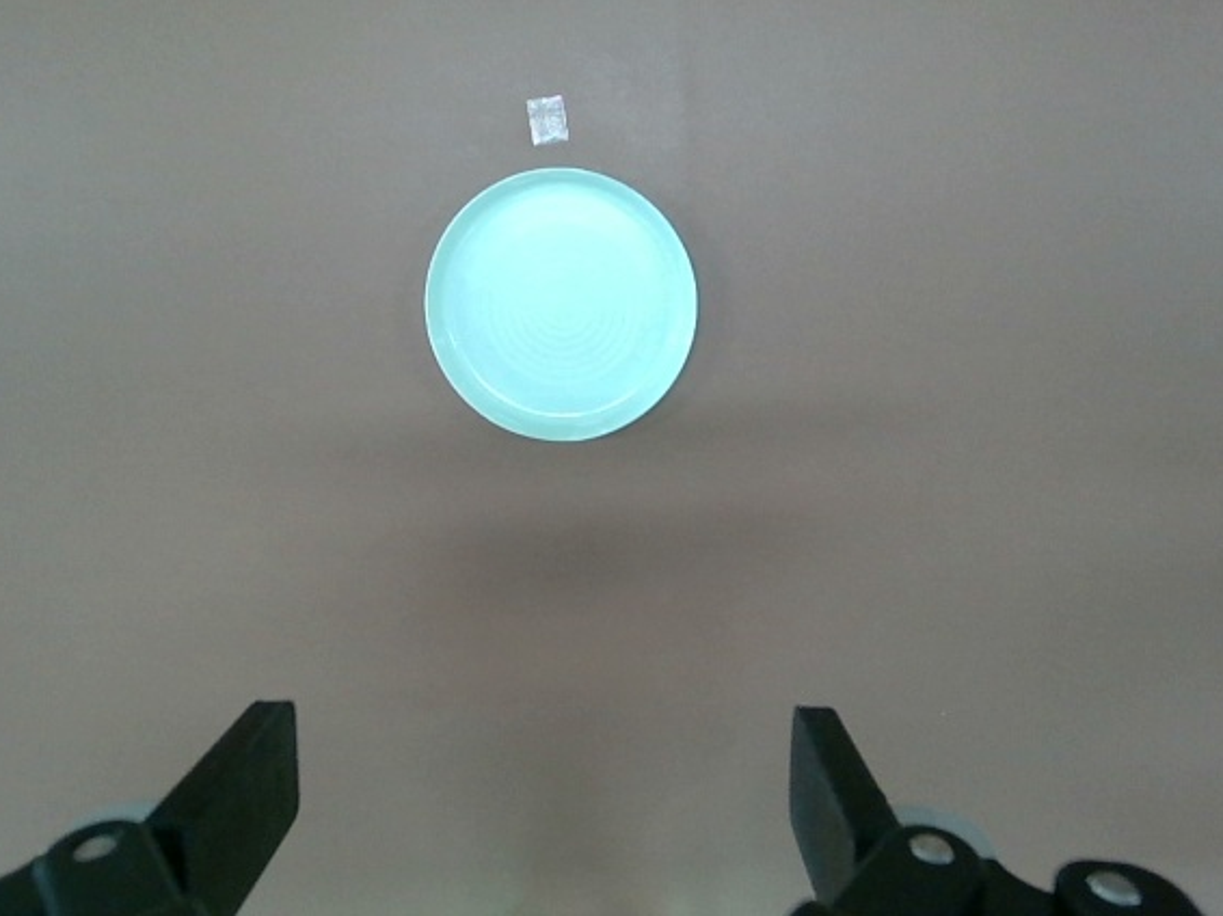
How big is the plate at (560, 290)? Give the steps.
True size ~ 18.5 cm
Edge pixels: (561, 169), (561, 439)
Size in the image = 439 - 169 = 270 px
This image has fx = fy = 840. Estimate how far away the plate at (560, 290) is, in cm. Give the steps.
Distance = focal length * true size / size in the image = 840 * 18.5 / 270 = 57.6 cm
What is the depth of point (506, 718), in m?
0.651
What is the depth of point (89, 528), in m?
0.626
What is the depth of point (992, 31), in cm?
54.3
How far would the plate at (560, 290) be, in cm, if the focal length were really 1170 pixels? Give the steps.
Distance = focal length * true size / size in the image = 1170 * 18.5 / 270 = 80.2 cm
